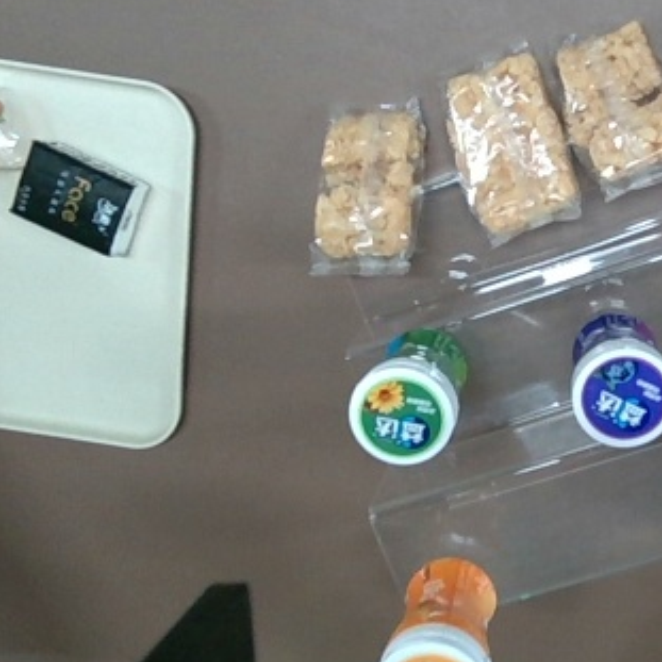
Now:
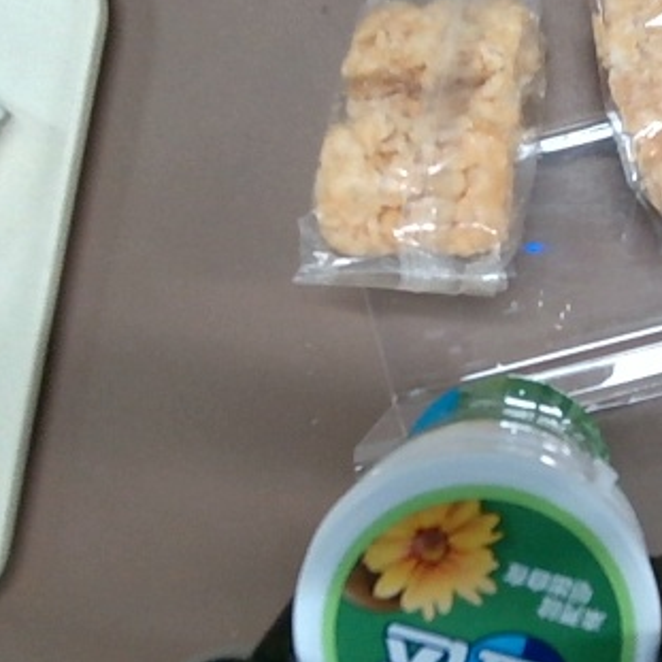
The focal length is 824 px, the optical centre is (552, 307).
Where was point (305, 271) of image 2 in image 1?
[314, 268]
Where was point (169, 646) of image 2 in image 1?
[268, 450]
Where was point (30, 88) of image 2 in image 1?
[160, 173]
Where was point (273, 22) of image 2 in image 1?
[282, 127]
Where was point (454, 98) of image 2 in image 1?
[378, 175]
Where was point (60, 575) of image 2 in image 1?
[209, 419]
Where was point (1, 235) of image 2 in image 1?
[155, 250]
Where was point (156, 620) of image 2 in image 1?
[260, 438]
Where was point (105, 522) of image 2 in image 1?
[228, 391]
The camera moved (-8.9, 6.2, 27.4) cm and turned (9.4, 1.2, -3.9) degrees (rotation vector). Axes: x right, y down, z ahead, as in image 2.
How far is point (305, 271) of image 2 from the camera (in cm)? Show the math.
In image 1: (314, 268)
Lens distortion: small
Corrected for the turn = (314, 268) rotated by (-9.4, -1.2, 3.9) degrees = (293, 387)
Shift in y = 387 - 271 = 116 px
Pixels from centre = 387 - 307 = 80 px
Depth = (focal length * move down - pixels from centre * move ahead) / shift = (824 * 6.2 - 80 * 27.4) / 116 = (5108.8 - 2192) / 116 = 2916.8 / 116 = 25.1 cm
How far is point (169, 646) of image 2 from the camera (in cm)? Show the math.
In image 1: (268, 450)
Lens distortion: small
Corrected for the turn = (268, 450) rotated by (-9.4, -1.2, 3.9) degrees = (222, 575)
Shift in y = 575 - 646 = -71 px
Pixels from centre = 575 - 307 = 268 px
Depth = (focal length * move down - pixels from centre * move ahead) / shift = (824 * 6.2 - 268 * 27.4) / (-71) = (5108.8 - 7343.2) / (-71) = -2234.4 / (-71) = 31.5 cm
